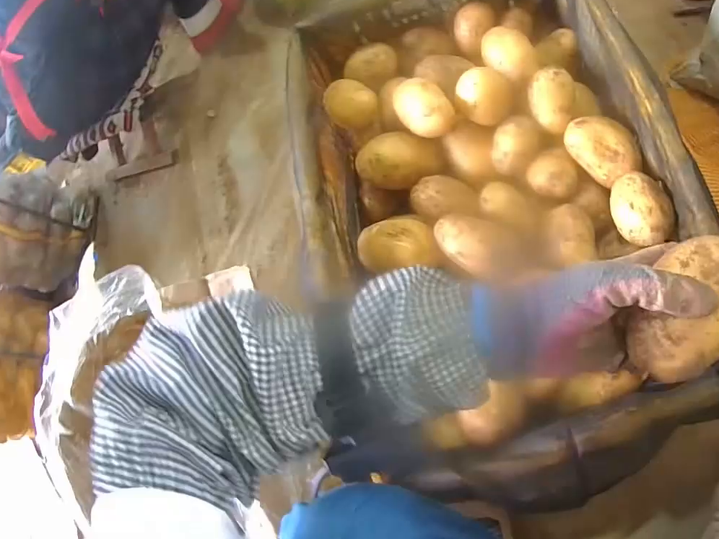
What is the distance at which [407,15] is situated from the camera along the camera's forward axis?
1.854ft

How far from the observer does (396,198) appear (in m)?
0.57

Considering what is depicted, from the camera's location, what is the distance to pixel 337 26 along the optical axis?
0.56m

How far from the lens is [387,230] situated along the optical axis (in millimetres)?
493

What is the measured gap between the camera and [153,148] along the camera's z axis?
94.6cm

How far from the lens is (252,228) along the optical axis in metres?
0.82

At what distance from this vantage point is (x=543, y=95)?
0.44 metres

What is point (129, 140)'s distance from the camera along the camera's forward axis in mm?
1029

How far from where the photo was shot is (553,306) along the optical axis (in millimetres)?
213

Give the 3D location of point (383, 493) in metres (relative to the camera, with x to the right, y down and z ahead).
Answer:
(0.005, 0.137, 0.251)
